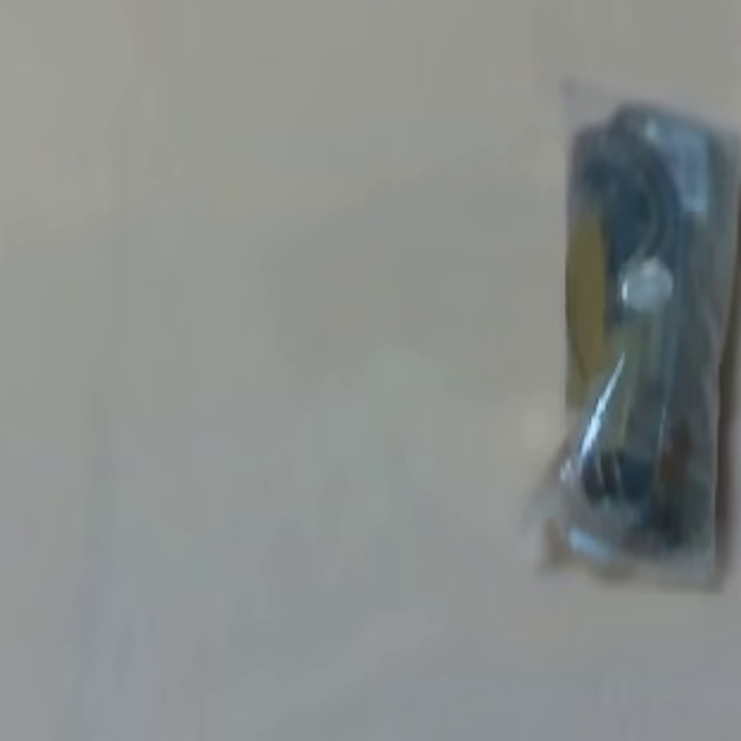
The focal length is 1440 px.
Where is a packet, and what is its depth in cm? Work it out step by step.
Location: (649, 336)
Edges: (627, 570), (662, 109)
Apparent span = √((662 − 627)² + (570 − 109)²) = 462 px
True span ≈ 11.7 cm
Distance from the camera = focal length × true span / apparent span = 1440 × 11.7 / 462 = 36.5 cm
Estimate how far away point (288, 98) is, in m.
0.43
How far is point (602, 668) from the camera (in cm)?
34.6
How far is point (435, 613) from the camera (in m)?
0.36
